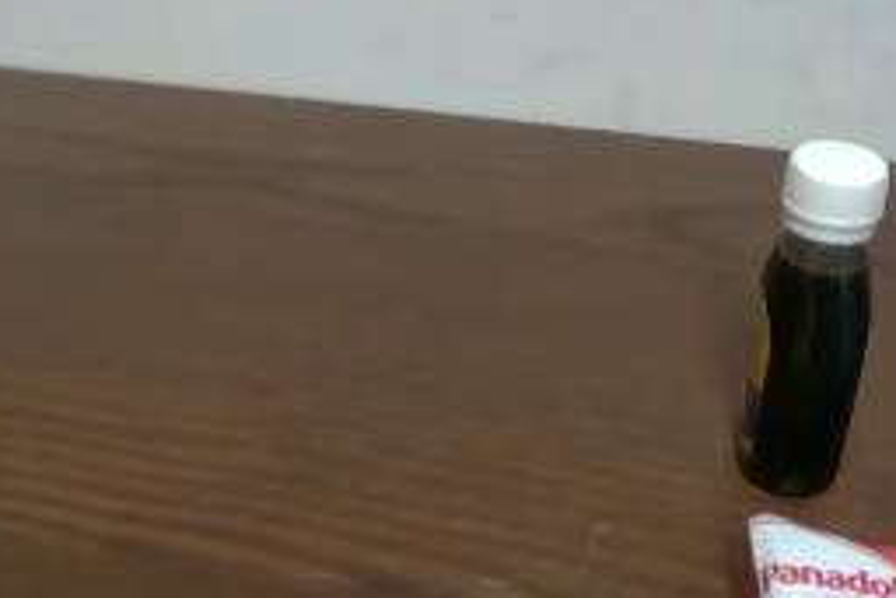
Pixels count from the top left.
[request] If the bottle at (803, 379) were pushed a little toward the right edge of the frame, would it get farther from the centre?
[reply] yes
[request] If this photo were rotated 360 degrees, which side would the white cap at (834, 173) be on, left or right?
[reply] right
[request] Measuring in pixels up from the bottom edge of the photo, is the bottle at (803, 379) at a lesser height than the white cap at (834, 173)?
[reply] yes
